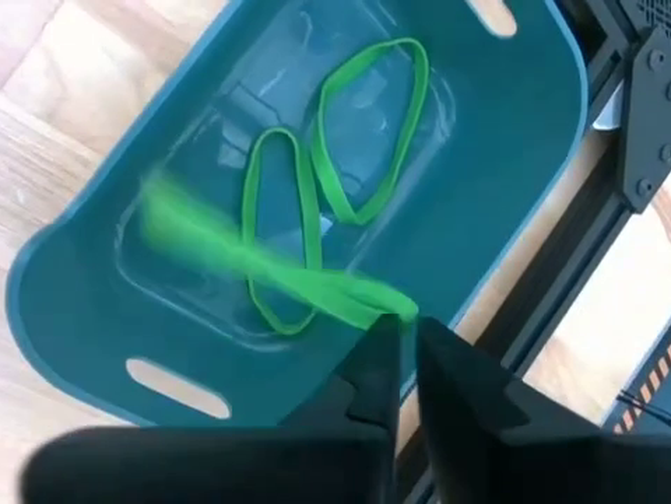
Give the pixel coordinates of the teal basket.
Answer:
(85, 322)

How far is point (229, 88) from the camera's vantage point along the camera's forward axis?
0.155 m

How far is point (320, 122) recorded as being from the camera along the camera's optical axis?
0.166 m

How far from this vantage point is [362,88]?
0.555ft

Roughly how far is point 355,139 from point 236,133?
4.4 cm

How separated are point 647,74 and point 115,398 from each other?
9.22 inches

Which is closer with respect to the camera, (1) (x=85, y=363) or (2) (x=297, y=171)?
(1) (x=85, y=363)

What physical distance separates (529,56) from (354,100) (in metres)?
0.062

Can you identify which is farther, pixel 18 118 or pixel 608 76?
pixel 608 76

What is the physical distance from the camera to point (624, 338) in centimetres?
26.4

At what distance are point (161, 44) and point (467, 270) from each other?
0.122 m

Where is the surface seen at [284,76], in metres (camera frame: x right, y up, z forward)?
(-0.017, 0.061, 0.160)

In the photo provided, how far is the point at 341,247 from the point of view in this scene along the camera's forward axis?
180 millimetres

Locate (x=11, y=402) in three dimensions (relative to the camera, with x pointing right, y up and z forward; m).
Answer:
(-0.108, -0.050, 0.160)

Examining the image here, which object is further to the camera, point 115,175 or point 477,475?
point 115,175

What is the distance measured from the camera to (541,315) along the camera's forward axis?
212mm

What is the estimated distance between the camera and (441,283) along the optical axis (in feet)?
0.501

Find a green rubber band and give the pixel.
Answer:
(269, 269)

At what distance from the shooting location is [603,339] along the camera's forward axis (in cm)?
25.8
